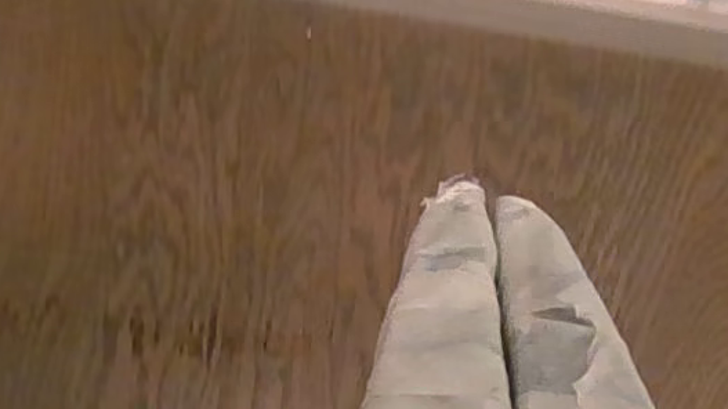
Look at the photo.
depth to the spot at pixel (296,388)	606 millimeters
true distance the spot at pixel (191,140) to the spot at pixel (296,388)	194 millimeters
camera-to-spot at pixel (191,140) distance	651 millimeters
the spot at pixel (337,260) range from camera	628 millimeters
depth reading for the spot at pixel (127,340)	615 millimeters
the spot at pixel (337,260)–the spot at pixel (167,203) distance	127 millimeters
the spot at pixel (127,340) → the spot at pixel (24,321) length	73 millimeters
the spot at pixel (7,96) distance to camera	659 millimeters
